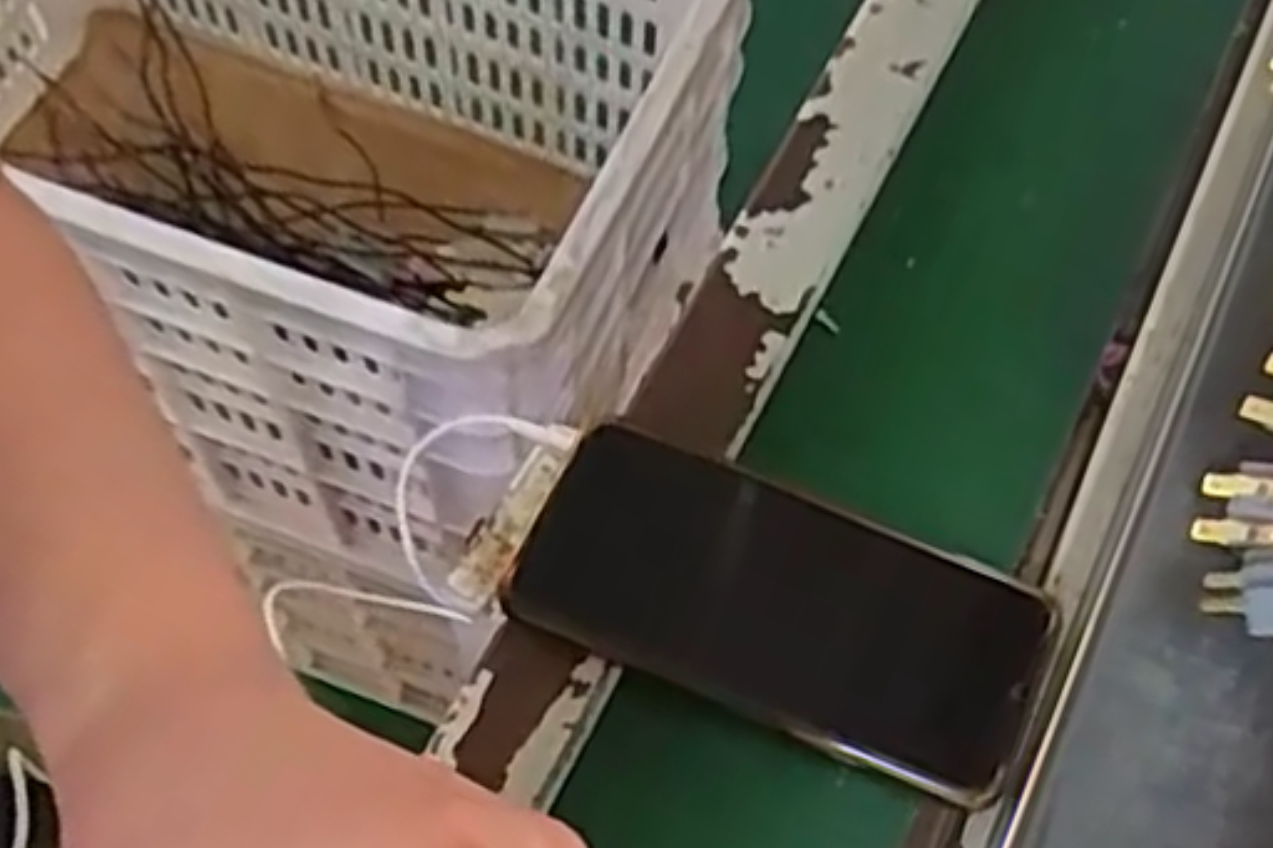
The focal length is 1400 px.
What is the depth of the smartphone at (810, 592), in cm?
43.6
